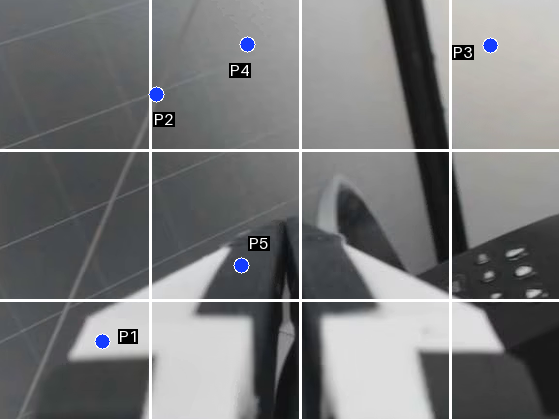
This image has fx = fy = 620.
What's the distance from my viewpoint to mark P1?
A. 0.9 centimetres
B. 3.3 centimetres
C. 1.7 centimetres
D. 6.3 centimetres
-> D. 6.3 centimetres
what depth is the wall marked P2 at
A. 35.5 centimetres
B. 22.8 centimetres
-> A. 35.5 centimetres
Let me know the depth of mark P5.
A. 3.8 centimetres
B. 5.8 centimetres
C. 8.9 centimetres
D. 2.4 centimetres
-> C. 8.9 centimetres
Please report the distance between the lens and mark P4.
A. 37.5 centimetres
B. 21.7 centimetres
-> A. 37.5 centimetres
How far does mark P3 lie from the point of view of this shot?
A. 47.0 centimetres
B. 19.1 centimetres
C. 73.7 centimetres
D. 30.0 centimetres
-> A. 47.0 centimetres
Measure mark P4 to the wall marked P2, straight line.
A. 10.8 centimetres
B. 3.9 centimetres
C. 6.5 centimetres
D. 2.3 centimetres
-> C. 6.5 centimetres
